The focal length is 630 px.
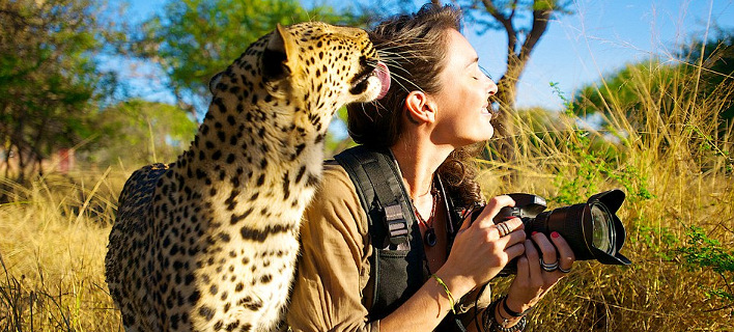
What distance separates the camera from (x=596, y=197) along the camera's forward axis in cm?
210

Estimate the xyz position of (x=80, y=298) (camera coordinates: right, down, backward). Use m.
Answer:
(-1.60, 0.74, -3.51)

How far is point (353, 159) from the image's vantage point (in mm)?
2221

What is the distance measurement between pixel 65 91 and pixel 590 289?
9.13 meters

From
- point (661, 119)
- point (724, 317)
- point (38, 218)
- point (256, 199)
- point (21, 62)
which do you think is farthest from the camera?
point (21, 62)

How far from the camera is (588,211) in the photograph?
196 centimetres

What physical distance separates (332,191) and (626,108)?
2332 mm

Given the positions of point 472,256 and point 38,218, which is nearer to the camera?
point 472,256

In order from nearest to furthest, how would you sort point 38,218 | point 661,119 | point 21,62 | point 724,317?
1. point 724,317
2. point 661,119
3. point 38,218
4. point 21,62

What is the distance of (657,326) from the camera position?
3.02m

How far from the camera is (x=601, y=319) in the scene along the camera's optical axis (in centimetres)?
317

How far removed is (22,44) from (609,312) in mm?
8923

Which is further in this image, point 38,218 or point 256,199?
point 38,218

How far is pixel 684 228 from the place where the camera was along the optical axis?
3.24 m

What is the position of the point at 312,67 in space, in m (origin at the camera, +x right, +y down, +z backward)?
(-0.17, -0.31, -2.01)

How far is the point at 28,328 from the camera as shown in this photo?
3.50 meters

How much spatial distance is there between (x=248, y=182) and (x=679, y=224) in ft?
8.04

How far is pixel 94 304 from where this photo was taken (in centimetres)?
366

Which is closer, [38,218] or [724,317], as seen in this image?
[724,317]

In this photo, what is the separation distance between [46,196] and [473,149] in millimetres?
6290

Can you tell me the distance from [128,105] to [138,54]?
8.06 feet

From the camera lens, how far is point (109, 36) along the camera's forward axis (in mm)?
11234

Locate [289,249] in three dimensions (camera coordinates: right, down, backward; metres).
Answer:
(-0.25, 0.27, -2.05)
